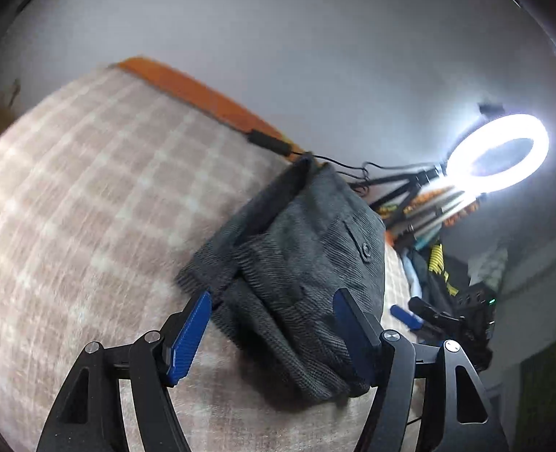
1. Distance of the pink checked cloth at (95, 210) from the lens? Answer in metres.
0.126 m
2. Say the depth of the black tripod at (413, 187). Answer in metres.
0.369 m
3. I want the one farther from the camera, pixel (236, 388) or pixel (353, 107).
Pixel (353, 107)
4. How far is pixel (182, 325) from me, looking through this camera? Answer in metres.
0.078 m
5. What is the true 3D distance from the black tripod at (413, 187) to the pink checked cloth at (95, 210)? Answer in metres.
0.468 m
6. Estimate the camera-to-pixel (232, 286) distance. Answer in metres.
0.147 m
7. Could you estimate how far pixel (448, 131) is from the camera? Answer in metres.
0.317 m
